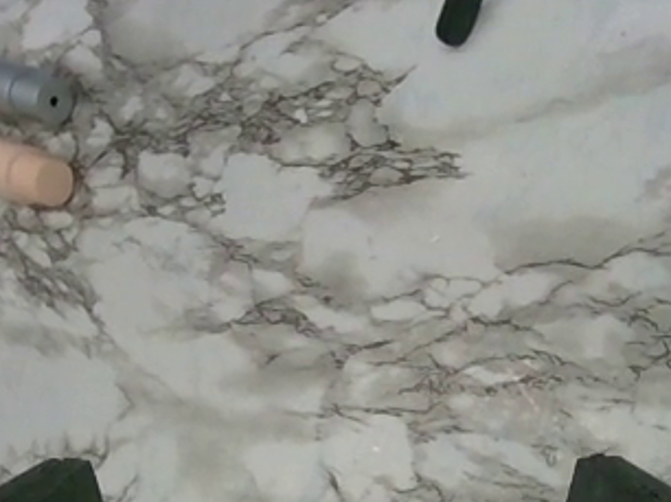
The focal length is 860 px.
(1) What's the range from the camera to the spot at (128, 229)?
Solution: 44.7 centimetres
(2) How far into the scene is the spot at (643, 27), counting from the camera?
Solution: 33.0 centimetres
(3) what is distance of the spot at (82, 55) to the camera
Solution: 50.5 centimetres
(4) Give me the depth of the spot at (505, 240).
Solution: 33.5 centimetres
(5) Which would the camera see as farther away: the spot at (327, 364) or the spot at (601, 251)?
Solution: the spot at (327, 364)
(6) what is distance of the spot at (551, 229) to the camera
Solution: 32.6 centimetres
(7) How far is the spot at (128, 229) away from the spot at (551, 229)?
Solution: 22.3 centimetres
